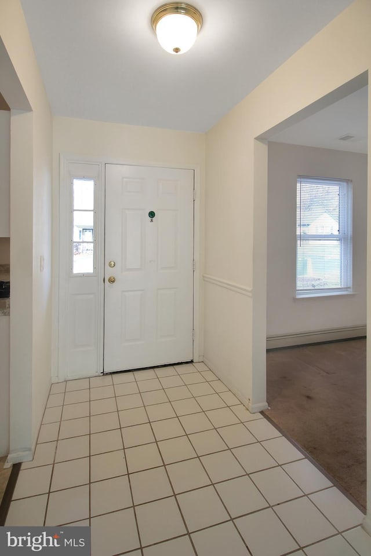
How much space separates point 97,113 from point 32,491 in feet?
9.15

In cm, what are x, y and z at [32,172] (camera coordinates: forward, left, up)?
(188, 92, 63)

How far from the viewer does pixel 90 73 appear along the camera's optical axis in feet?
7.01

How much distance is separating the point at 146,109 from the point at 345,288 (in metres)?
3.32

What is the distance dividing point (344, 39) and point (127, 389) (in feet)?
9.27

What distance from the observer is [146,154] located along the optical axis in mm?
3117

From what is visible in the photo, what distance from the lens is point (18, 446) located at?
1883 millimetres

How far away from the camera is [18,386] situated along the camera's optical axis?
6.22ft

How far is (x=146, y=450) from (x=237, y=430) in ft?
2.13

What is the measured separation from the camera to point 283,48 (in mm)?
1862

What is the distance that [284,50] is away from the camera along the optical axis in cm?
188

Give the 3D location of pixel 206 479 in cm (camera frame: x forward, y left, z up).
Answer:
(174, -12, -112)

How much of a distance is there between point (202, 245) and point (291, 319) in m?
1.52

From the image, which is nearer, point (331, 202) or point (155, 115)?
point (155, 115)

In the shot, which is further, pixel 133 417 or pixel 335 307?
pixel 335 307

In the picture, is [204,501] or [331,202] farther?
[331,202]

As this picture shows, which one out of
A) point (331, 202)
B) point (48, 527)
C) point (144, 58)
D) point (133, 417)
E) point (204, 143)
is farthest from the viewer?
point (331, 202)

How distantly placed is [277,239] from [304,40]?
222cm

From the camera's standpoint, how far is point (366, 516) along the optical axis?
1.46 metres

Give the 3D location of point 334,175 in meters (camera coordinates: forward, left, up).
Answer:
(4.03, -1.90, 1.31)

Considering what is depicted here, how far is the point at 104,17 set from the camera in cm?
161

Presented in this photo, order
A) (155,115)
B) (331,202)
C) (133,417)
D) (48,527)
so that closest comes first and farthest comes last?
1. (48,527)
2. (133,417)
3. (155,115)
4. (331,202)

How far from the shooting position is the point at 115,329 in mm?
3109
